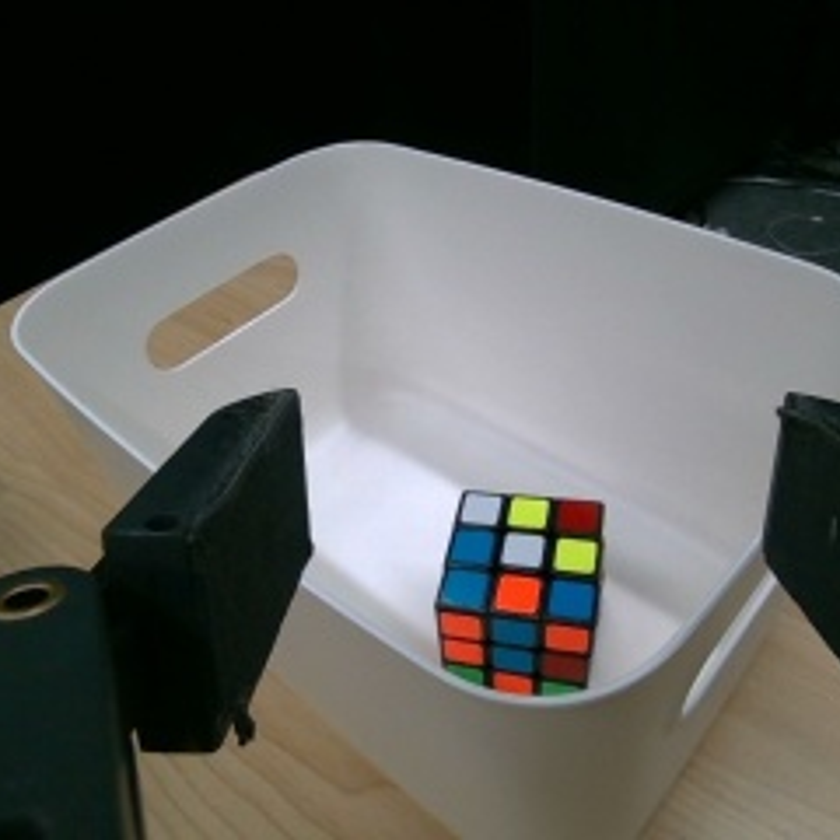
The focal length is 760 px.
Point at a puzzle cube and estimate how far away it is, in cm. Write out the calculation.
Pixel: (523, 551)
Endpoints: (441, 584), (601, 602)
Size in the image = sqrt((601 - 441)^2 + (602 - 584)^2) = 161 px
True size: about 5.6 cm
Distance from the camera = focal length * true size / size in the image = 760 * 5.6 / 161 = 26.4 cm
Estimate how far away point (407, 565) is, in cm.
35.0
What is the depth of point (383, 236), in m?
0.371
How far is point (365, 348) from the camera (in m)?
0.409
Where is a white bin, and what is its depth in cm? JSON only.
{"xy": [530, 341], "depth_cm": 35.2}
